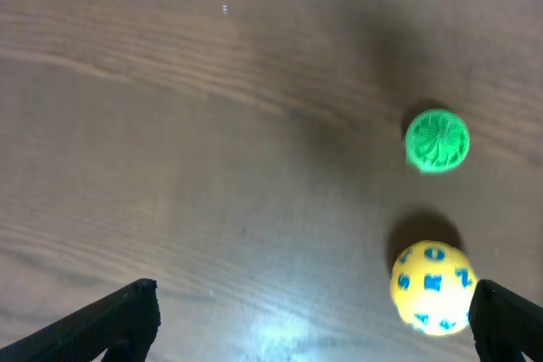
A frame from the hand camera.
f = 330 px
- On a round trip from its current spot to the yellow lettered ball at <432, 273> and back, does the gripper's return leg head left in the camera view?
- yes
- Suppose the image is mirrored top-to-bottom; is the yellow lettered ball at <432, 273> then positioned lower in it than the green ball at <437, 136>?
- no
